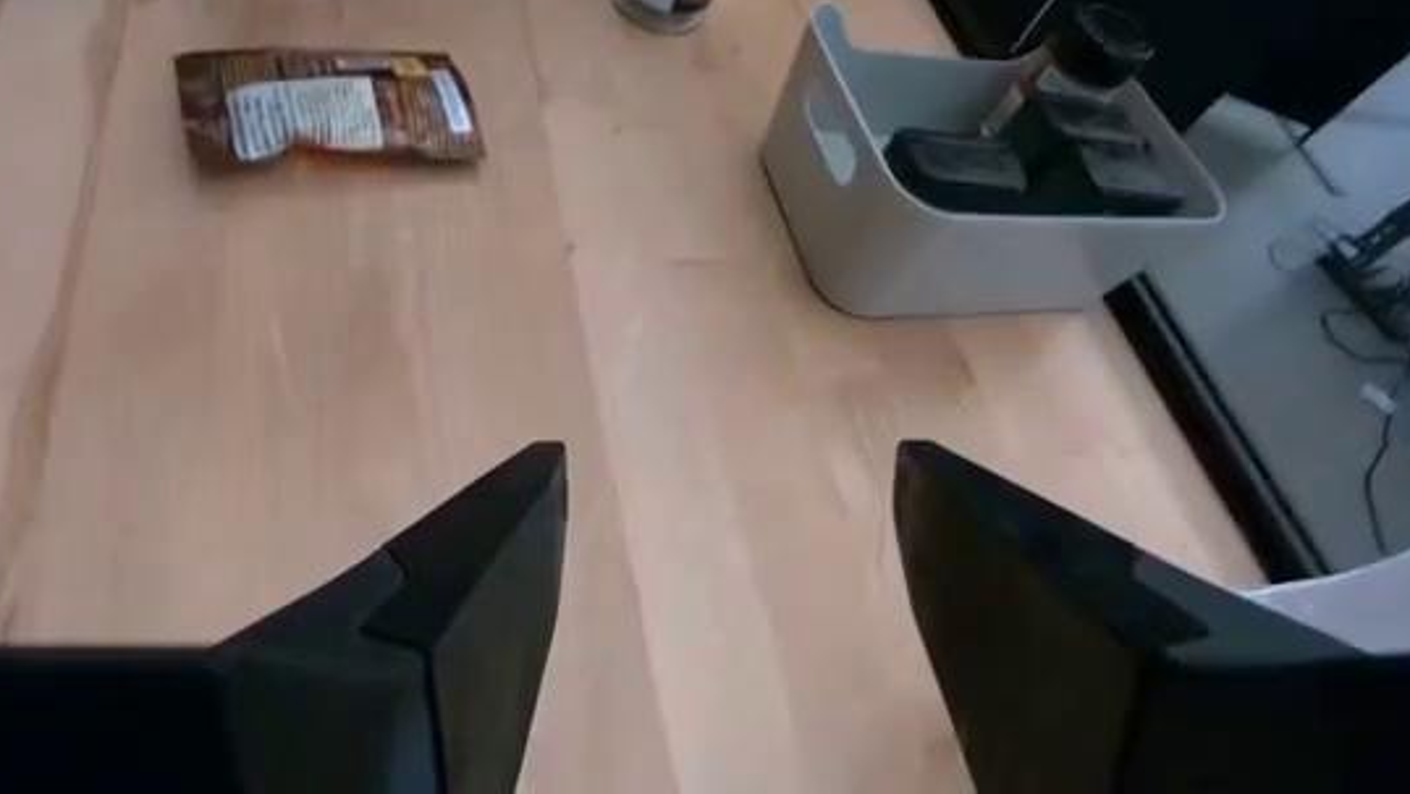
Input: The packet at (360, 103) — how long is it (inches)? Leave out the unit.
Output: 5
